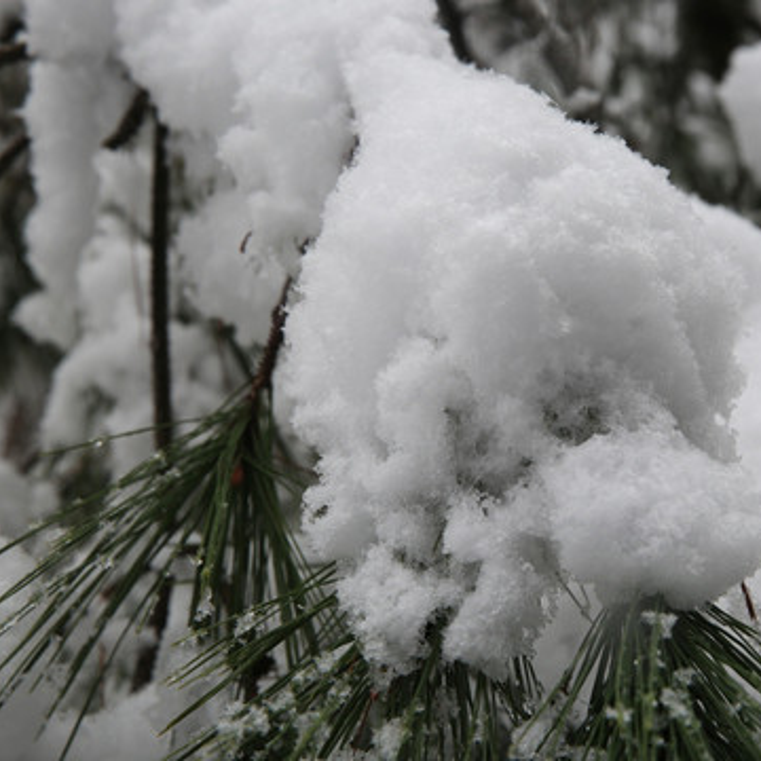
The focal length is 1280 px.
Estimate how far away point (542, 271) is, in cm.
41.4
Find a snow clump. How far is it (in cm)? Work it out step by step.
Location: (514, 370)
Opposite edges: (447, 58), (527, 650)
Apparent span = sqrt((527 - 447)^2 + (650 - 58)^2) = 597 px
Physical span: about 19.4 cm
Distance = focal length * physical span / apparent span = 1280 * 19.4 / 597 = 41.6 cm
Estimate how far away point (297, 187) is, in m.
0.52
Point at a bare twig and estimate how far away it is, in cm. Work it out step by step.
Location: (157, 370)
Opposite edges: (149, 683), (157, 117)
Apparent span = sqrt((157 - 149)^2 + (683 - 117)^2) = 566 px
Physical span: about 28.3 cm
Distance = focal length * physical span / apparent span = 1280 * 28.3 / 566 = 64.0 cm
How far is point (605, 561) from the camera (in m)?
0.39
